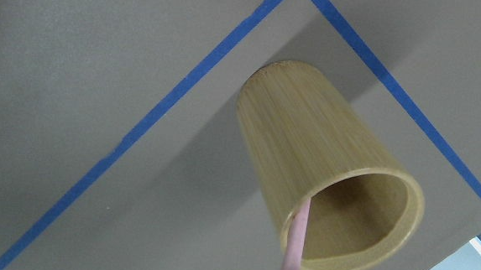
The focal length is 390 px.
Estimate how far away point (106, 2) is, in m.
0.249
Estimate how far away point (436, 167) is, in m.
0.381
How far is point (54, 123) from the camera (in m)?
0.281
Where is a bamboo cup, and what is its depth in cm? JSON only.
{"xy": [316, 154], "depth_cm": 20.1}
